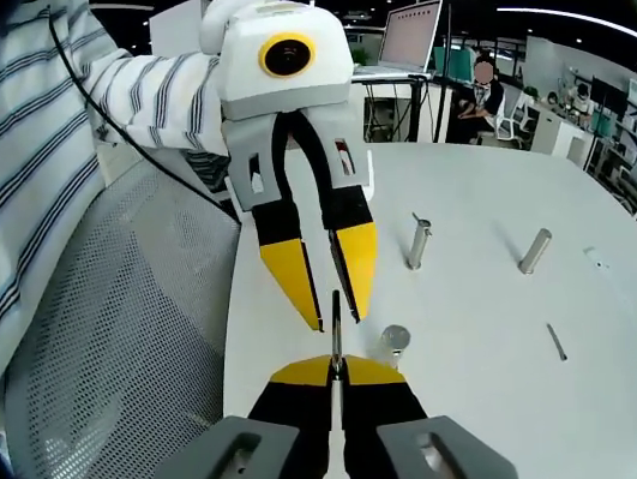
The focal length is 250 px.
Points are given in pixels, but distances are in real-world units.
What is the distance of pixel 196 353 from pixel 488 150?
80.3 centimetres

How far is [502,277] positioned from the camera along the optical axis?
25.5cm

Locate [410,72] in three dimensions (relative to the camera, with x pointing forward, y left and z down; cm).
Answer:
(52.5, -23.6, -43.4)

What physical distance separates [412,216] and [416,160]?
22.3 cm

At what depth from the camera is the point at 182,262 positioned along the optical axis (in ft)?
0.858

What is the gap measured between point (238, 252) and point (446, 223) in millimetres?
296

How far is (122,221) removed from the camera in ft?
0.684

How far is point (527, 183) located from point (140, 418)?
770 millimetres

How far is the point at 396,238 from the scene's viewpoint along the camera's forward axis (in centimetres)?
32.4

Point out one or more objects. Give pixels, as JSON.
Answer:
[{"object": "spare cotter pin", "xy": [556, 341]}]

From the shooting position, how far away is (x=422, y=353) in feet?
0.663

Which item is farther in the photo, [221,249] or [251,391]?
[221,249]

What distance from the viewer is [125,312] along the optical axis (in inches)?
7.01

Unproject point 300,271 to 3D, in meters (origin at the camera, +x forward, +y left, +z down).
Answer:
(0.122, 0.009, 0.016)

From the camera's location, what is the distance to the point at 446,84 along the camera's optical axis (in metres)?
1.443

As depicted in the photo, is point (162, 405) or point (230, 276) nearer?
point (162, 405)

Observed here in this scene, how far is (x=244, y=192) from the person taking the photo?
130 mm

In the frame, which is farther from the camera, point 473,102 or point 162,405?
point 473,102
